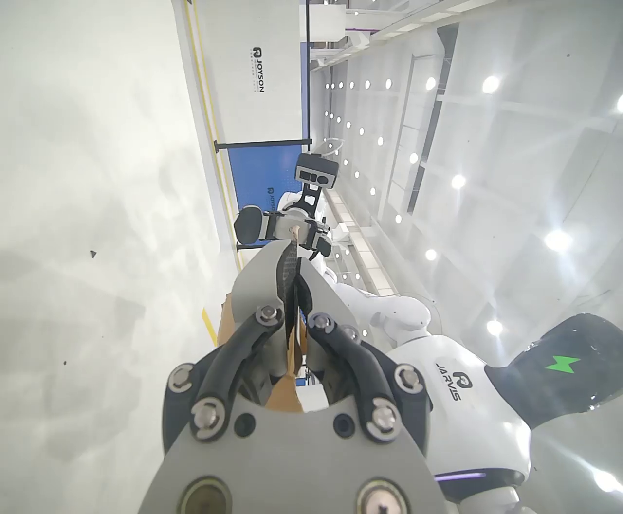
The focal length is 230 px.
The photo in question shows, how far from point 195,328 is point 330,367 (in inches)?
19.68

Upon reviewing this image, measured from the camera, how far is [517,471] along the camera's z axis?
33.5 cm

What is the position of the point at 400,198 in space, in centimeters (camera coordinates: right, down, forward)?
(256.7, -157.3, 577.1)

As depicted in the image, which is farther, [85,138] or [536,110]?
[536,110]

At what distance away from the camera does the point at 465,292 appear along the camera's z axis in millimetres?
4267

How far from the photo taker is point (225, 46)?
2248mm

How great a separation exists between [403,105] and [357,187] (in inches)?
103.09

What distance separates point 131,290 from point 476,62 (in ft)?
17.754

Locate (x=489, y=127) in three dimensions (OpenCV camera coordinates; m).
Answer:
(3.054, -2.121, 3.486)

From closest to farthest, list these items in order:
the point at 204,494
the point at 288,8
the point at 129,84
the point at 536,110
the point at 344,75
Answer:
1. the point at 204,494
2. the point at 129,84
3. the point at 288,8
4. the point at 536,110
5. the point at 344,75

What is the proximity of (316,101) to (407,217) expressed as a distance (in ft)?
14.187

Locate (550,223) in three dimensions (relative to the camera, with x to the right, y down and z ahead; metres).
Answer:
(3.437, -0.513, 2.930)

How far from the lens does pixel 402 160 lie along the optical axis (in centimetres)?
546.3

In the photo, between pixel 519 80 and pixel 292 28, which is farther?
pixel 519 80

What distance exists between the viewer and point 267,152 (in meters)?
2.905

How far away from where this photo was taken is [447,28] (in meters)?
3.679

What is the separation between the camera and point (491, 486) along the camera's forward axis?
336mm

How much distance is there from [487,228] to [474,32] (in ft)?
10.250

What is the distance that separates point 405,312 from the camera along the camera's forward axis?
640 millimetres

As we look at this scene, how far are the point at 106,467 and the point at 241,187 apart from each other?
3.254m

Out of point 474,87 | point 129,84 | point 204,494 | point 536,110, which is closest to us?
point 204,494

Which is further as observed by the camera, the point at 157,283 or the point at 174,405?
the point at 157,283

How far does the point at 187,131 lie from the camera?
0.497 metres
